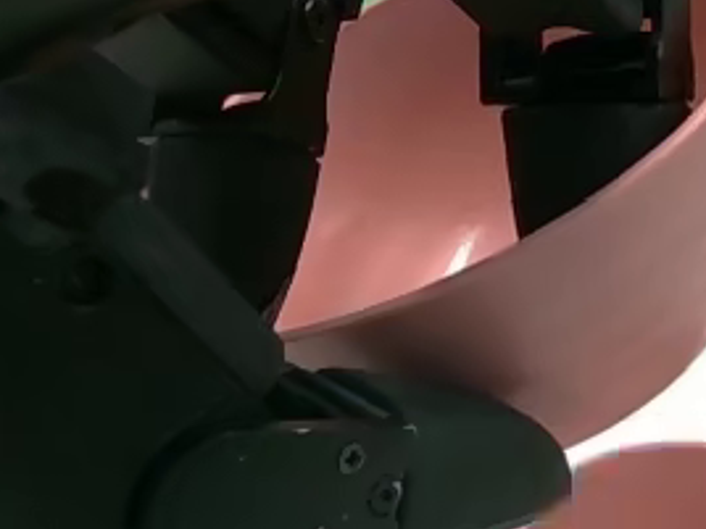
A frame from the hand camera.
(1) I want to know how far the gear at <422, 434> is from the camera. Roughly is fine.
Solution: Not in this picture.
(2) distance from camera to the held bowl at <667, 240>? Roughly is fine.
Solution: 13 cm.
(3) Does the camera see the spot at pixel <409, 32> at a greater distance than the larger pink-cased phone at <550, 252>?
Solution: Larger pink-cased phone not visible.
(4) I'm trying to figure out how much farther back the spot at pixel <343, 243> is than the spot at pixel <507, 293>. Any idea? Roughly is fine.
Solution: 11 cm.
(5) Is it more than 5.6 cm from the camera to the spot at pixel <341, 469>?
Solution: Yes.
